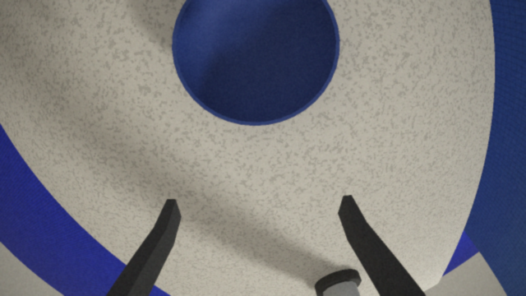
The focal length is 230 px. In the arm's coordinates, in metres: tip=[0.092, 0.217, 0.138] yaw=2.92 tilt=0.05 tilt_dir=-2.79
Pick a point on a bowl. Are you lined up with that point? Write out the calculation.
Bowl: pixel (256, 57)
Spot straight below the gripper: (253, 138)
Offset right in the image ≈ 0.002 m
Offset up in the image ≈ 0.075 m
Image right, in the arm's axes = (cos(yaw), sin(yaw)) = (cos(2.92), sin(2.92)) = (-0.976, 0.220)
Image up, in the arm's axes = (-sin(yaw), cos(yaw)) = (-0.220, -0.976)
Move = offset right × image right + offset up × image up = 0.002 × (-0.976, 0.220) + 0.075 × (-0.220, -0.976) = (-0.018, -0.073) m
New position = tip + move = (0.092, 0.217) + (-0.018, -0.073) = (0.074, 0.144) m
Length of the move = √((-0.018)² + (-0.073)²) = 0.075 m
Lined up (within 0.02 m)? 0.075 ≥ 0.02, so no
